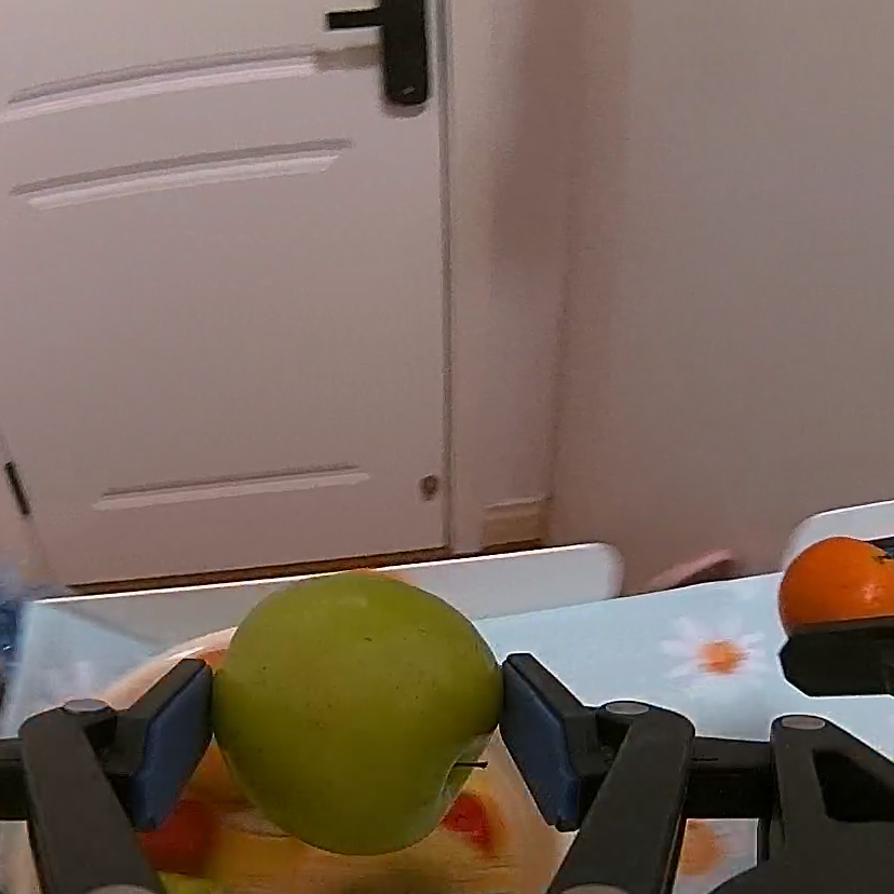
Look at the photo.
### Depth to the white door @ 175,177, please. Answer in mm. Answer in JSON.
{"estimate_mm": 1065}

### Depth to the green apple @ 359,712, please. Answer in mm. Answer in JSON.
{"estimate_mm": 125}

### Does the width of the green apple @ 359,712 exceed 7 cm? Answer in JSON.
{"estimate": false}

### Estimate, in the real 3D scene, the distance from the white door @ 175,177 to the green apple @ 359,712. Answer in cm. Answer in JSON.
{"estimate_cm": 109}

